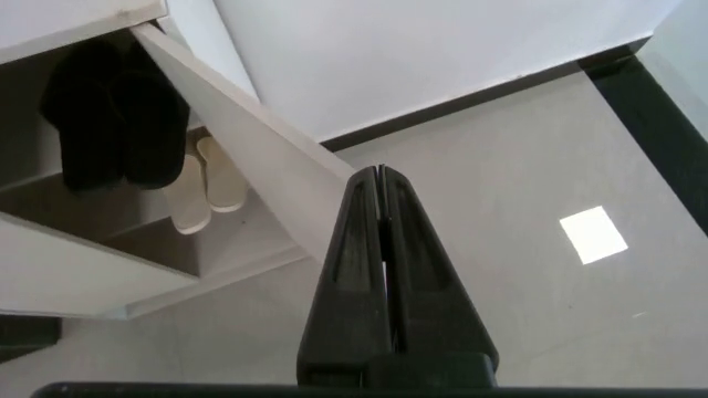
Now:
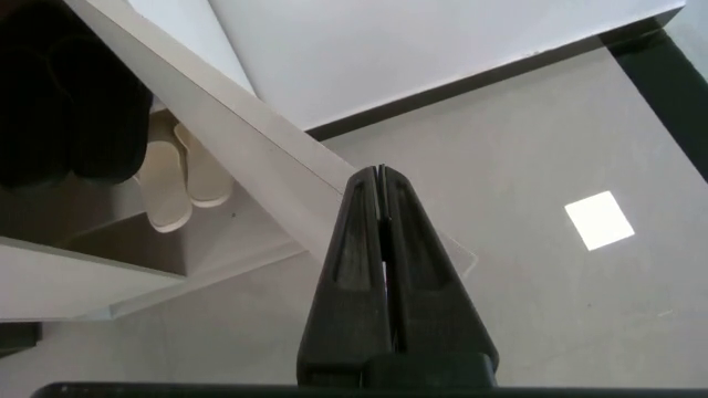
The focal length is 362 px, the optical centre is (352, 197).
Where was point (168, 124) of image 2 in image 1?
[193, 141]
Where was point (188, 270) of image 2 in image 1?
[201, 272]
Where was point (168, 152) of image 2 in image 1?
[193, 163]
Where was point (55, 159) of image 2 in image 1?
[109, 168]
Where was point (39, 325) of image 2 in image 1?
[59, 323]
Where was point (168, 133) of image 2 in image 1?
[193, 148]
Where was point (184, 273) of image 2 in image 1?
[198, 275]
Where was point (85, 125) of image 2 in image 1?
[133, 140]
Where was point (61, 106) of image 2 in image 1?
[113, 124]
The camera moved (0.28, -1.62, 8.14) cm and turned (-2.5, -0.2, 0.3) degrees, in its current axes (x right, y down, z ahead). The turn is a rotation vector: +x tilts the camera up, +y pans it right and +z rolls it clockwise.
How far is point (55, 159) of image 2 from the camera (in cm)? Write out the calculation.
Match in image 1: (109, 168)
Lens distortion: small
Without the rotation = (109, 168) rotated by (2.5, 0.2, -0.3) degrees = (110, 153)
Parallax in x = 110 − 55 = 55 px
Pixels from centre = 110 − 352 = -242 px
Depth = (focal length × move right − pixels from centre × move ahead) / parallax = (362 × 0.28 − (-242) × 8.14) / 55 = (101.36 − (-1969.88)) / 55 = 2071.24 / 55 = 37.7 cm
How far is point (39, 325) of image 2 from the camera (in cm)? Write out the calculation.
Match in image 1: (59, 323)
Lens distortion: small
Without the rotation = (59, 323) rotated by (2.5, 0.2, -0.3) degrees = (66, 307)
Parallax in x = 66 − 39 = 27 px
Pixels from centre = 66 − 352 = -286 px
Depth = (focal length × move right − pixels from centre × move ahead) / parallax = (362 × 0.28 − (-286) × 8.14) / 27 = (101.36 − (-2328.04)) / 27 = 2429.4 / 27 = 90.0 cm
